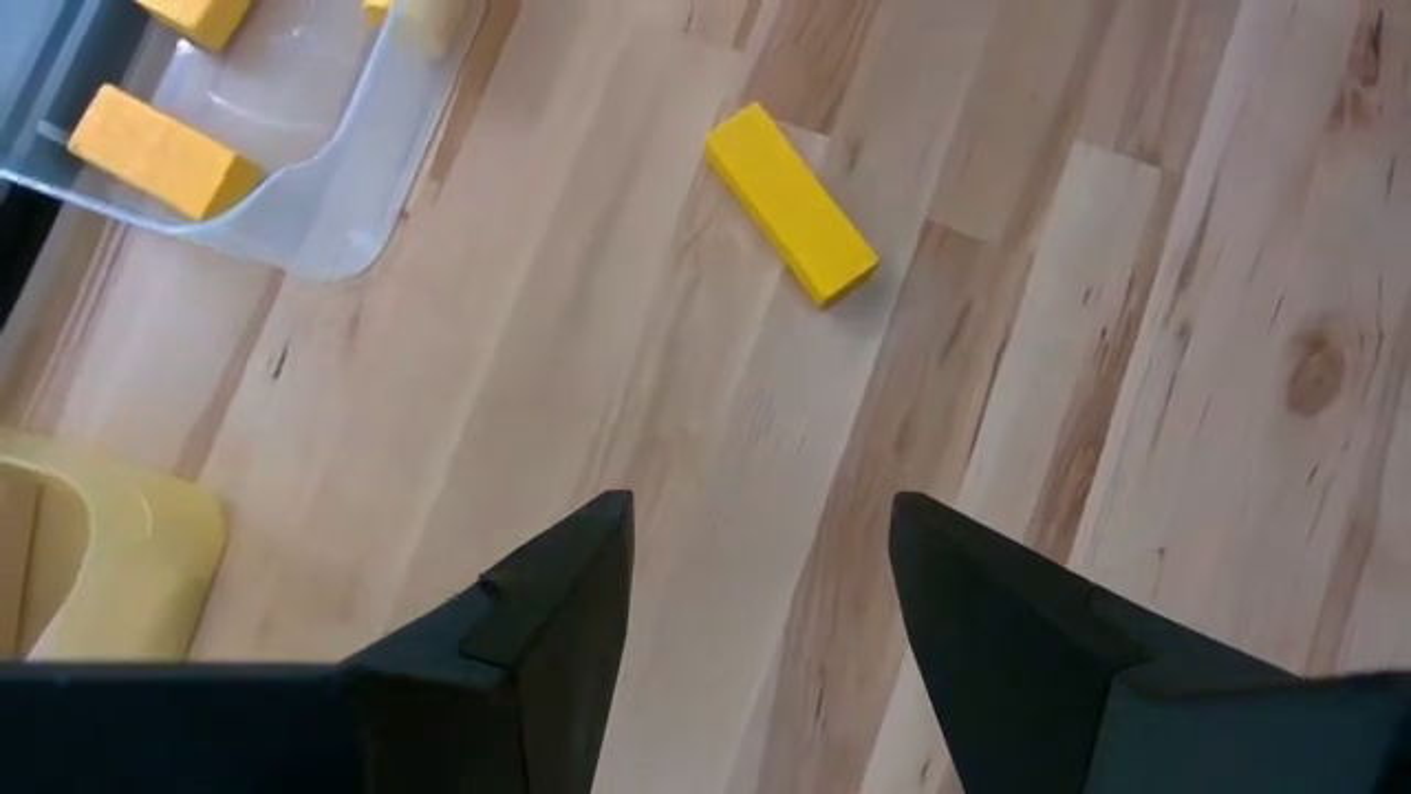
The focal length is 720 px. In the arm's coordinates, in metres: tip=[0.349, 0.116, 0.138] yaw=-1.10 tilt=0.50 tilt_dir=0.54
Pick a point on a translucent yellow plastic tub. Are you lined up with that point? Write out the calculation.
Translucent yellow plastic tub: at (128, 526)
Spot straight below the gripper: (757, 518)
Gap right in the picture ≈ -0.184 m
Gap up in the picture ≈ 0.000 m
Picture right, in the arm's axes = (cos(yaw), sin(yaw)) = (cos(-1.10), sin(-1.10)) = (0.454, -0.891)
Picture up, in the arm's axes = (-sin(yaw), cos(yaw)) = (0.891, 0.454)
Move = gap right × picture right + gap up × picture up = -0.184 × (0.454, -0.891) + 0.000 × (0.891, 0.454) = (-0.084, 0.164) m
Target = tip + move = (0.349, 0.116) + (-0.084, 0.164) = (0.265, 0.280) m
Length of the move = √((-0.084)² + 0.164²) = 0.184 m
Lined up (within 0.02 m)? 0.184 ≥ 0.02, so no
